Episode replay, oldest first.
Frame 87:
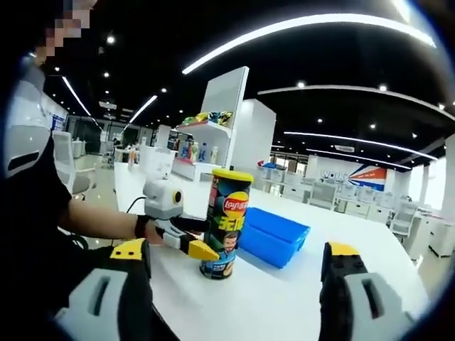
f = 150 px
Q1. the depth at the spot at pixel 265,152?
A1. 3788 mm

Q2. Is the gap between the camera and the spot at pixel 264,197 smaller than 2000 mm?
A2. yes

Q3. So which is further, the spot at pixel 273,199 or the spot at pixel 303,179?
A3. the spot at pixel 303,179

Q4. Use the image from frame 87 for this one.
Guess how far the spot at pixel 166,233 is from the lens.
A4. 198 mm

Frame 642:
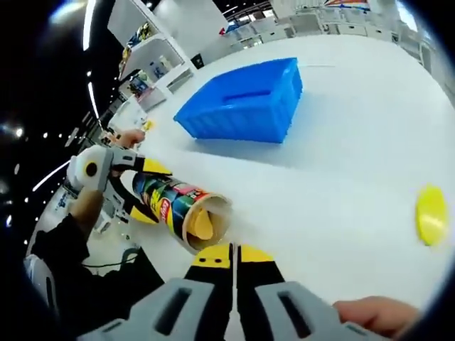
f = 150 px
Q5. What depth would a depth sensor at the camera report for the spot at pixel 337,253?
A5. 100 mm

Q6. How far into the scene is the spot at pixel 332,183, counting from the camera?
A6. 140 mm

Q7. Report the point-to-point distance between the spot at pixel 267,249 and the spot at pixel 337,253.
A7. 73 mm

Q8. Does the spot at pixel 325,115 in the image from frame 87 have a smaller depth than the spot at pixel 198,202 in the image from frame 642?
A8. no

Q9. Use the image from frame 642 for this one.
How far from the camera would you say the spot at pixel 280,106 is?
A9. 172 mm

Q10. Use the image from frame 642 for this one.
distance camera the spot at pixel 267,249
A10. 138 mm

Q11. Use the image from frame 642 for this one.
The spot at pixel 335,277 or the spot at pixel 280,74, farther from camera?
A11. the spot at pixel 280,74

